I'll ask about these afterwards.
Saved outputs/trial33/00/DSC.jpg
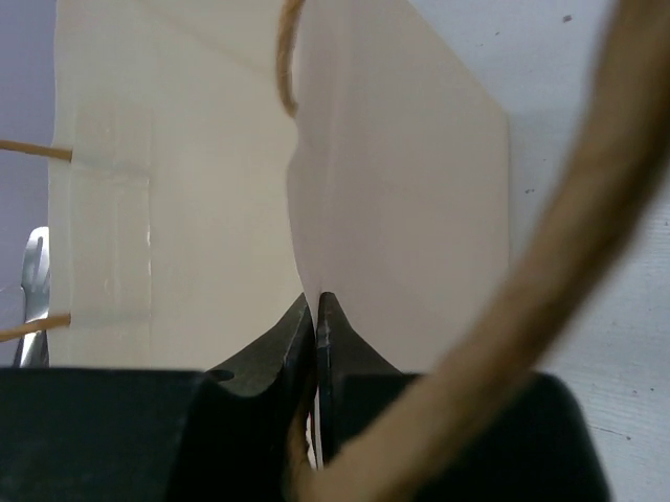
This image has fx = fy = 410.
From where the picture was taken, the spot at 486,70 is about 37.0 centimetres away.
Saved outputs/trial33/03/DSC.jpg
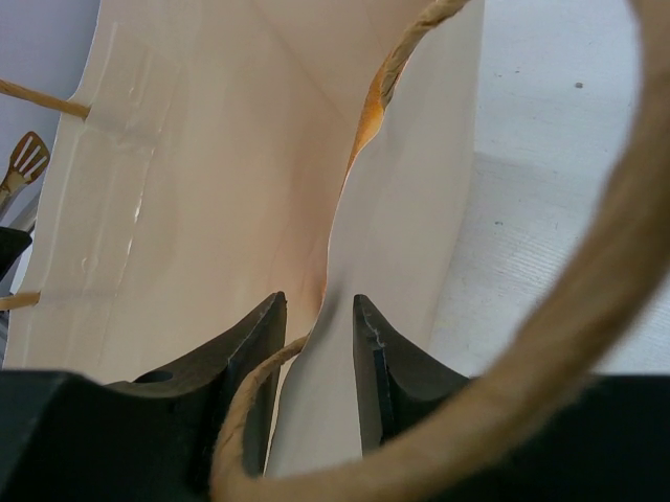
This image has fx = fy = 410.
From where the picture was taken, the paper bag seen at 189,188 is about 22.2 centimetres away.
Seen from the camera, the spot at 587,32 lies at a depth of 36.7 centimetres.
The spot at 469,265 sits 38.7 centimetres from the camera.
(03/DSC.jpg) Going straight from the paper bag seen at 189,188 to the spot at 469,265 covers 26.8 centimetres.
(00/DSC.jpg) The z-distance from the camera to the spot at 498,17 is 36.4 centimetres.
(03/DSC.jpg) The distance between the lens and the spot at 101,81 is 15.3 centimetres.
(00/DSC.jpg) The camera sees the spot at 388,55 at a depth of 15.6 centimetres.
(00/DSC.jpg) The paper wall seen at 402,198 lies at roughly 15.8 centimetres from the camera.
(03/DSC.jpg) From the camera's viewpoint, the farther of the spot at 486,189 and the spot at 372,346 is the spot at 486,189.
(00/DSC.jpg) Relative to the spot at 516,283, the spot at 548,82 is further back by 11.0 centimetres.
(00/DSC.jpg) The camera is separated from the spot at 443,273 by 18.2 centimetres.
